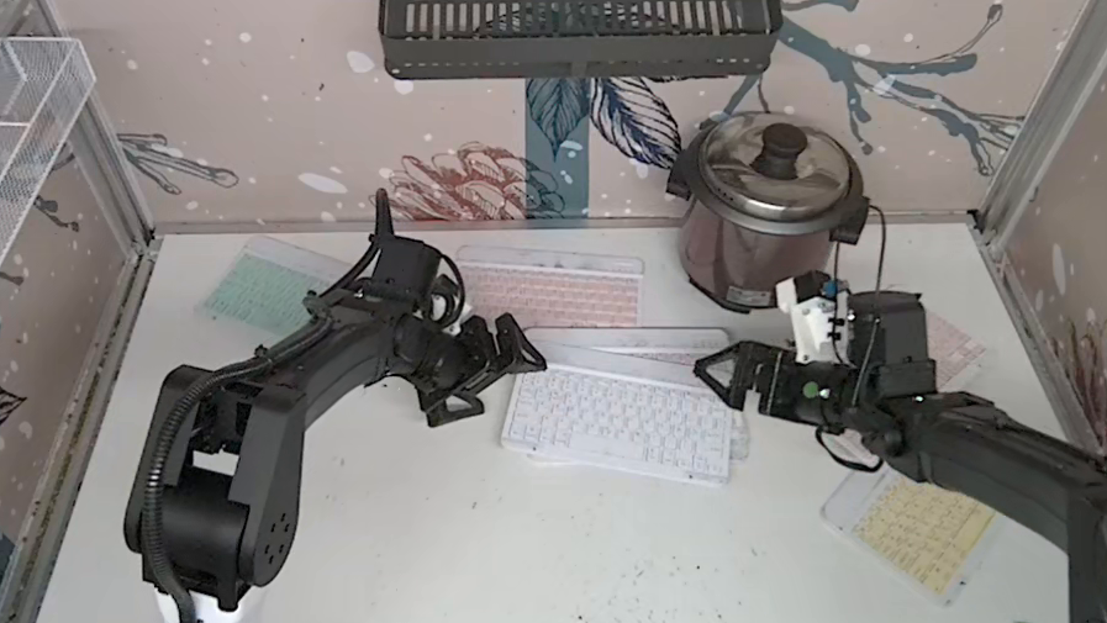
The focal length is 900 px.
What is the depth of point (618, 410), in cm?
100.7
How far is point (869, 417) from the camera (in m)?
0.733
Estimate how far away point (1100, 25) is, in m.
1.009
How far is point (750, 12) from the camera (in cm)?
94.8
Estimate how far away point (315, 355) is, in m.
0.660
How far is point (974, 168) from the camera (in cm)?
121.5
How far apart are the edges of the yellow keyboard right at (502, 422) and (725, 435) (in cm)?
24.9
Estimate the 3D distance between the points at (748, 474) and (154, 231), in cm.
86.8
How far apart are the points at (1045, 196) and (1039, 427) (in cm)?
33.2
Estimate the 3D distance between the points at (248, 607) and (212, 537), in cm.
6.1
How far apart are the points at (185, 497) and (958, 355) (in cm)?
90.2
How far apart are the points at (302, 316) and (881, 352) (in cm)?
69.2
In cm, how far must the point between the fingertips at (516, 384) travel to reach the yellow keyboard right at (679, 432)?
19.0
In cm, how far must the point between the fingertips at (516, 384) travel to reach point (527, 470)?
9.9
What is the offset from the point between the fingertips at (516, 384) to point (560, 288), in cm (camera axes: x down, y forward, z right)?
-10.9, 16.2, 5.6
